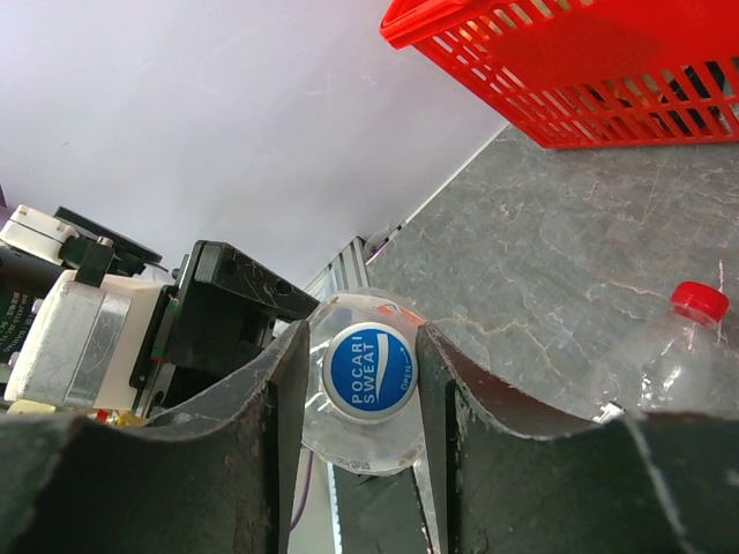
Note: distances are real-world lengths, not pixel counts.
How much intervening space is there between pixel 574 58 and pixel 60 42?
1.907 ft

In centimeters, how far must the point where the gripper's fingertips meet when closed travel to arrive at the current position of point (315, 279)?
69.8

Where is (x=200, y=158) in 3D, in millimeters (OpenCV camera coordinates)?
(-247, -177, 664)

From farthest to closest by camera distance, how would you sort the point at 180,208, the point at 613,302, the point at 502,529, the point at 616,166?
1. the point at 180,208
2. the point at 616,166
3. the point at 613,302
4. the point at 502,529

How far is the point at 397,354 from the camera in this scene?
141 millimetres

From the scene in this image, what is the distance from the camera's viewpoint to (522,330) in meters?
0.446

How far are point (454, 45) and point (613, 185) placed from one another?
0.673ft

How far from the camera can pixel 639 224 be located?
40.2cm

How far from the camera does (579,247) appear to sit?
0.440m

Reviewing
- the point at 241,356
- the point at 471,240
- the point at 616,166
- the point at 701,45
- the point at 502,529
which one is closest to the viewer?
the point at 502,529

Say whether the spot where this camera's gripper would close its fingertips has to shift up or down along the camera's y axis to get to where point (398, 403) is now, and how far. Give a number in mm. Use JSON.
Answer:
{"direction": "down", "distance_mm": 21}

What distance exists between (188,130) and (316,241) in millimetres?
268

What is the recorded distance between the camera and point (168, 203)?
704mm

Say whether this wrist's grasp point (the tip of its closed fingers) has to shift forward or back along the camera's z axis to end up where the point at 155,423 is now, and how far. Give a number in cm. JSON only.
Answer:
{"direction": "back", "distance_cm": 7.5}

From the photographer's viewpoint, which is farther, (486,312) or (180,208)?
(180,208)

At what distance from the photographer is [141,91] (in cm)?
59.5

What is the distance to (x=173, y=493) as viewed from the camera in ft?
0.161

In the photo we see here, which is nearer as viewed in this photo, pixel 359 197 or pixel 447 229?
pixel 447 229

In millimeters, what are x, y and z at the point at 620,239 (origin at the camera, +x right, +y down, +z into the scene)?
(231, -36, 410)

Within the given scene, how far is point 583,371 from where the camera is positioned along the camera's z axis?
0.381m

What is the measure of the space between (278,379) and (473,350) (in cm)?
40.9

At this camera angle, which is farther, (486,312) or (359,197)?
(359,197)

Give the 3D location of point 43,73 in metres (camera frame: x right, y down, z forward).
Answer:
(-0.408, -0.258, 0.563)

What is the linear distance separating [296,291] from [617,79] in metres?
0.307

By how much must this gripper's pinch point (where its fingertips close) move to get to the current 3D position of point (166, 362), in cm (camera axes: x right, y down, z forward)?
(-9.1, 2.2, 6.0)

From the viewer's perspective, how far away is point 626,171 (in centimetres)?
43.7

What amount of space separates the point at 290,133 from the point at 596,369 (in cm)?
51.5
